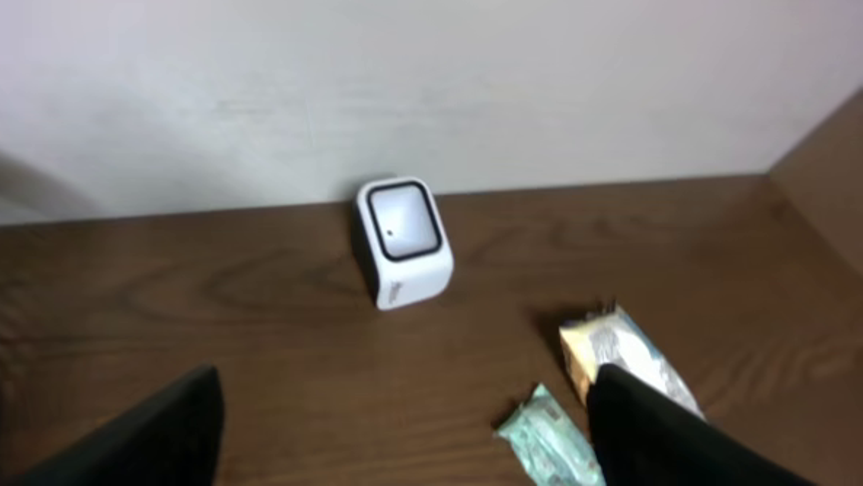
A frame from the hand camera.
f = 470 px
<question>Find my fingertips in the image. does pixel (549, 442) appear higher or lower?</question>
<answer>Lower</answer>
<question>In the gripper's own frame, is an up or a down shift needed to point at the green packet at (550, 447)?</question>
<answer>Down</answer>
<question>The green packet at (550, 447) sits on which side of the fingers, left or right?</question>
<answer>Right</answer>
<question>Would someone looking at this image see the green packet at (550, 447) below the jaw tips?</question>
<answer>Yes</answer>
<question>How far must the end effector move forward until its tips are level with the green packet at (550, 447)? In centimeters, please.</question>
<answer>Roughly 23.7 cm</answer>
